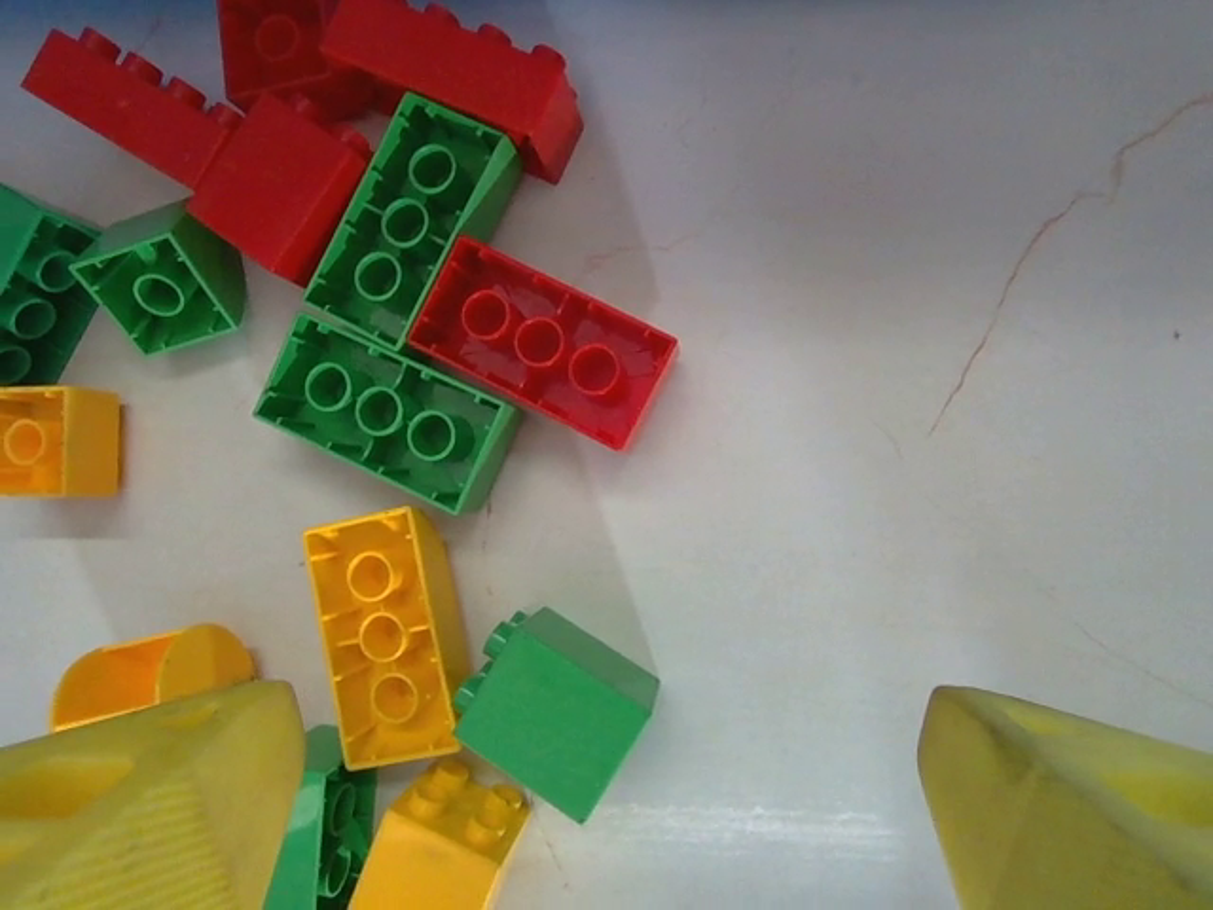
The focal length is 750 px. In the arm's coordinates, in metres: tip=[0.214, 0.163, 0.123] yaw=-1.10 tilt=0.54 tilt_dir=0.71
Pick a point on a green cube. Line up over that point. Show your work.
Green cube: at (556, 711)
Where the gripper would land: (667, 603)
Gap right in the picture: about -0.024 m
Gap up in the picture: about -0.021 m
Picture right, in the arm's axes = (cos(yaw), sin(yaw)) = (cos(-1.10), sin(-1.10)) = (0.454, -0.891)
Picture up, in the arm's axes = (-sin(yaw), cos(yaw)) = (0.891, 0.454)
Move = gap right * picture right + gap up * picture up = -0.024 * (0.454, -0.891) + (-0.021) * (0.891, 0.454) = (-0.030, 0.012) m
Goal = tip + move = (0.214, 0.163) + (-0.030, 0.012) = (0.184, 0.175) m
Distance to move = sqrt((-0.030)^2 + 0.012^2) = 0.032 m
Lined up already (within 0.02 m)? 0.032 >= 0.02, so no
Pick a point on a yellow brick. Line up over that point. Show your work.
Yellow brick: at (385, 634)
Where the gripper would land: (667, 603)
Gap right in the picture: about -0.073 m
Gap up in the picture: about -0.008 m
Picture right, in the arm's axes = (cos(yaw), sin(yaw)) = (cos(-1.10), sin(-1.10)) = (0.454, -0.891)
Picture up, in the arm's axes = (-sin(yaw), cos(yaw)) = (0.891, 0.454)
Move = gap right * picture right + gap up * picture up = -0.073 * (0.454, -0.891) + (-0.008) * (0.891, 0.454) = (-0.040, 0.061) m
Goal = tip + move = (0.214, 0.163) + (-0.040, 0.061) = (0.174, 0.224) m
Distance to move = sqrt((-0.040)^2 + 0.061^2) = 0.073 m
Lined up already (within 0.02 m)? 0.073 >= 0.02, so no
